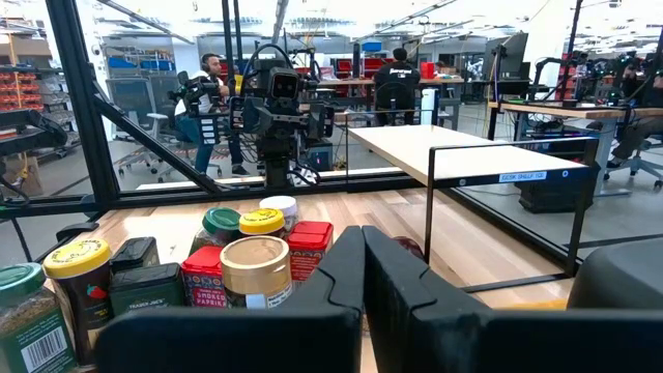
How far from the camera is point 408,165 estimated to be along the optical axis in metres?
0.415

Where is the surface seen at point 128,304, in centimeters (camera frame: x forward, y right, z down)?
(30.8, -18.6, 11.0)

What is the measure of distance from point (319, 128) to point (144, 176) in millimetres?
3305

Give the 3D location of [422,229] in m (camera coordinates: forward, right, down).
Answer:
(0.583, 0.159, 0.077)

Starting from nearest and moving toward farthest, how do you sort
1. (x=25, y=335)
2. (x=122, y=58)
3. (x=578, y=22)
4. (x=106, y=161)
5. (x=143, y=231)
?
(x=25, y=335) → (x=143, y=231) → (x=106, y=161) → (x=578, y=22) → (x=122, y=58)

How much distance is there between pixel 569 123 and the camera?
3.198 m

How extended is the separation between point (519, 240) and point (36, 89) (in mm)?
4091

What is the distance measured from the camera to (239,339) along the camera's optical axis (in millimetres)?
35

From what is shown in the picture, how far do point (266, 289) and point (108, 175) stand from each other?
628mm

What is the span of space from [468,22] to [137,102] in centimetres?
419.0

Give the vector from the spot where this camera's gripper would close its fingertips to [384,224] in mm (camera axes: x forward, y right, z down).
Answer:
(506, 89, 53)

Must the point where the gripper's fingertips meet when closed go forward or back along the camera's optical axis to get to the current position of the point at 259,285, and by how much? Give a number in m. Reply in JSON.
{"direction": "forward", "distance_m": 0.168}

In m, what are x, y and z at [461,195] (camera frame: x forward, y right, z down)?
(0.687, 0.268, 0.021)

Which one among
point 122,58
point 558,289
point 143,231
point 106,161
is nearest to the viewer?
point 558,289

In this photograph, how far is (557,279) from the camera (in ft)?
1.386

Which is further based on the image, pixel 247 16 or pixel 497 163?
pixel 247 16

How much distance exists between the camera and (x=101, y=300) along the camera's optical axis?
0.307 metres

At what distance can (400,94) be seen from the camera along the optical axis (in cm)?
338.3

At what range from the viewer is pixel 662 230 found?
7.394ft

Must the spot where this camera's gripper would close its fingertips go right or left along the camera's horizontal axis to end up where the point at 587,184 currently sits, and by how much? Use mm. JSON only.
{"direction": "right", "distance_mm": 295}

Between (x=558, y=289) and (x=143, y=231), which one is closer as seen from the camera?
(x=558, y=289)

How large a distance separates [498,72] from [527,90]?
0.342 metres

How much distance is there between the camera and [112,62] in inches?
157.33

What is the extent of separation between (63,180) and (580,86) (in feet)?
16.104

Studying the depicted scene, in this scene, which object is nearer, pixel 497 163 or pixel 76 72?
pixel 497 163

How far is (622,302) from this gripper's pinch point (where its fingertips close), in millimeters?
124

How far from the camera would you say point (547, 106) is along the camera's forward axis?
9.739 ft
